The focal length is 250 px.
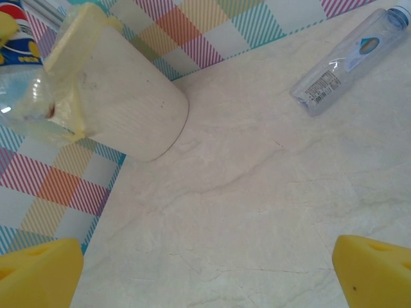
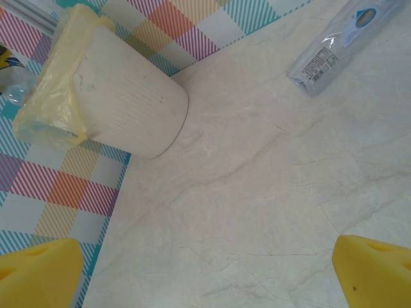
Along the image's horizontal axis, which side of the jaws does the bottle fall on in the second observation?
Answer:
right
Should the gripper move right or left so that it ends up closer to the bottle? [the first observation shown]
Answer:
right
